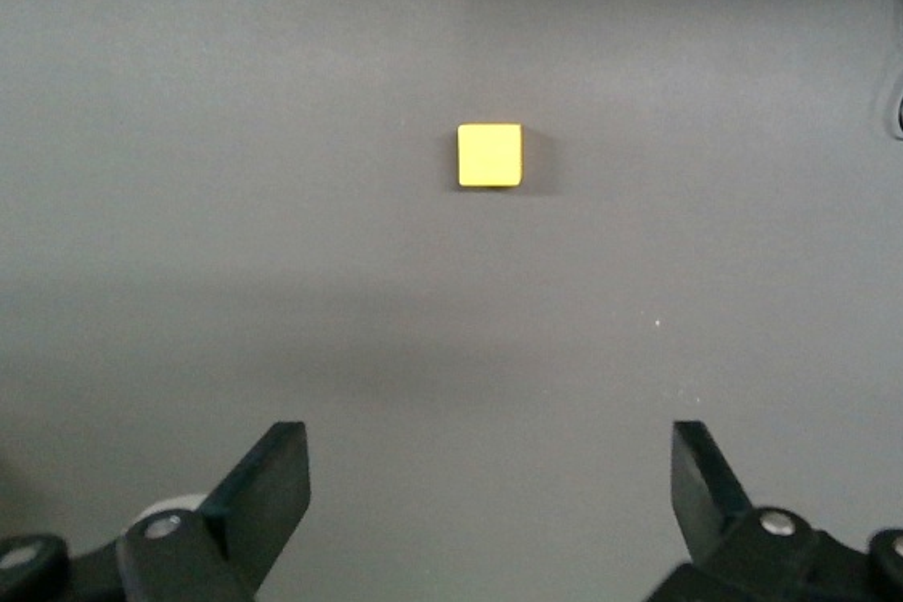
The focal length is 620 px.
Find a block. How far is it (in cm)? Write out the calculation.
Pixel: (487, 145)
Opposite edges: (458, 155), (521, 155)
Span in the image = 521 − 458 = 63 px
Real span ≈ 5.1 cm
Distance from the camera = focal length × real span ÷ span in the image = 620 × 5.1 ÷ 63 = 50.2 cm
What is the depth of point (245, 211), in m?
0.583
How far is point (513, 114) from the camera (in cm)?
55.7
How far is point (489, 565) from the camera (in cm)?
62.6
